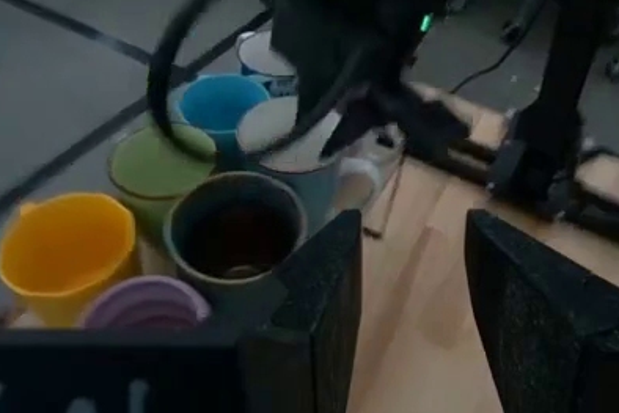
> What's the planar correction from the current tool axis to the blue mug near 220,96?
Left: 164 mm, down: 66 mm
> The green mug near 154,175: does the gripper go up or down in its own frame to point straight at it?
Down
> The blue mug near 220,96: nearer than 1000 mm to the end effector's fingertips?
Yes
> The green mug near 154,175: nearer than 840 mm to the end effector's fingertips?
Yes
